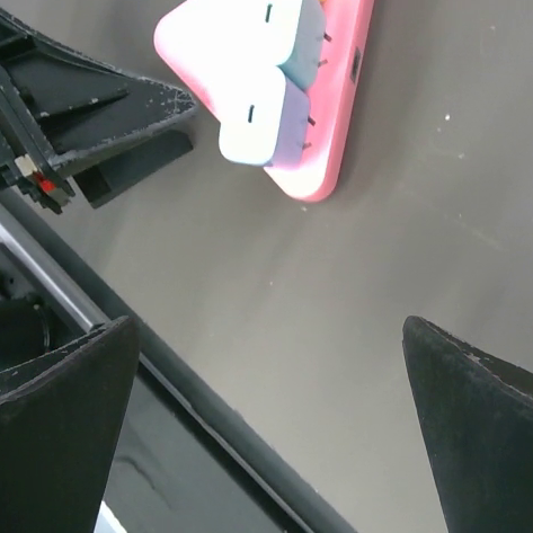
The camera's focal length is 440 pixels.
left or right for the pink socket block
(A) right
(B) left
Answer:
(B)
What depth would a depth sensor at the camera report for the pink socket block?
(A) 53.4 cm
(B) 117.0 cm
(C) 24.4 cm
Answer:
(C)
